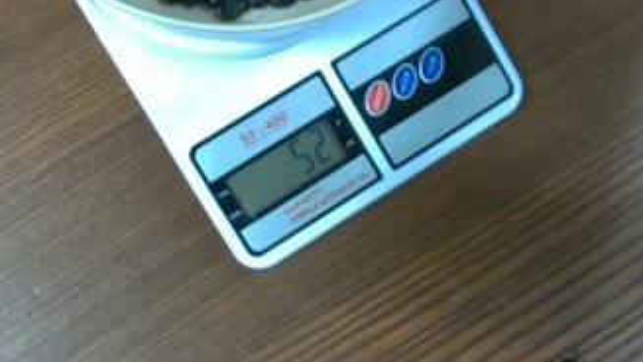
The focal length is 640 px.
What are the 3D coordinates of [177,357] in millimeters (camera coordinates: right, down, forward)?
(-65, 79, 286)

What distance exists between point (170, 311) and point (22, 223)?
78mm

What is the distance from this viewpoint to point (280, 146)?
27.7cm

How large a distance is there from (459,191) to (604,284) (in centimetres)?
8.3

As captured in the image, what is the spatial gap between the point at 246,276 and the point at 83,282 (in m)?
0.074

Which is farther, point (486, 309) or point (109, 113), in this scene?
point (486, 309)

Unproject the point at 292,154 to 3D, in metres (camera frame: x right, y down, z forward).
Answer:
(-0.013, -0.012, 0.278)

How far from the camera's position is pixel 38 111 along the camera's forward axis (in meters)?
0.282

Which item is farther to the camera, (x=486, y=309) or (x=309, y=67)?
(x=486, y=309)

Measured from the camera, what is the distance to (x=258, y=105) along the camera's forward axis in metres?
0.274

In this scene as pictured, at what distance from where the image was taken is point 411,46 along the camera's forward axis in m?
0.286

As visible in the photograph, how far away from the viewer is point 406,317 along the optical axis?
0.302m

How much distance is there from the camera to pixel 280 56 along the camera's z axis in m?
0.275

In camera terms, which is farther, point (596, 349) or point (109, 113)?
point (596, 349)

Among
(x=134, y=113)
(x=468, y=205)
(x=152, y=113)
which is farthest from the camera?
(x=468, y=205)

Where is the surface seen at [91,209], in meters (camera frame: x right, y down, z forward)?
(-0.105, 0.013, 0.283)

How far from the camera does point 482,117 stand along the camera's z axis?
295mm

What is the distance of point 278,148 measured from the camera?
277mm

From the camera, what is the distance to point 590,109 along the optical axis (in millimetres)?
319

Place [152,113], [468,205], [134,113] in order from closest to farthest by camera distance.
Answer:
[152,113] < [134,113] < [468,205]

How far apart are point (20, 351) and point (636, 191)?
0.298 metres

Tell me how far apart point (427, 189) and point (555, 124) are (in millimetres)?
71

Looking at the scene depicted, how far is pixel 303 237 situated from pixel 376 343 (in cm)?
6.3
